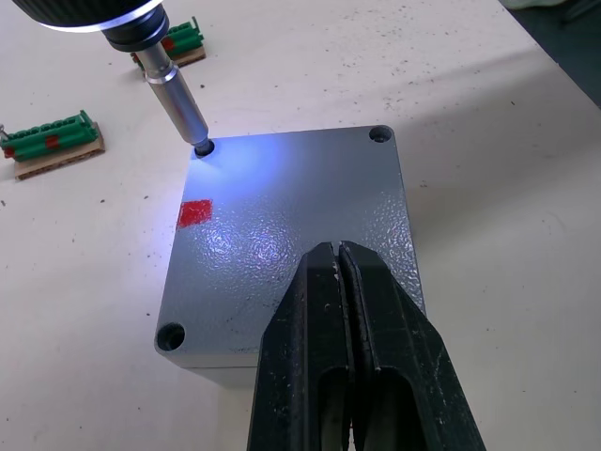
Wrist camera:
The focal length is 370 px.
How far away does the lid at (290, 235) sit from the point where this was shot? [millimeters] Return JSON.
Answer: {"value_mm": 111}
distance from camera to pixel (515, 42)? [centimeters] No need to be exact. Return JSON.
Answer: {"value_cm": 24}
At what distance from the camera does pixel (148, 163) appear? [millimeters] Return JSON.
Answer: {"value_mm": 213}
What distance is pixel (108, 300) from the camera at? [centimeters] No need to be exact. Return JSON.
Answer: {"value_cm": 17}
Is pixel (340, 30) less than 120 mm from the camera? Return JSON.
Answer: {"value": false}
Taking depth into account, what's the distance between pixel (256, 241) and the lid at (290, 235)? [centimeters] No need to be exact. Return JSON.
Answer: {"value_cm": 1}
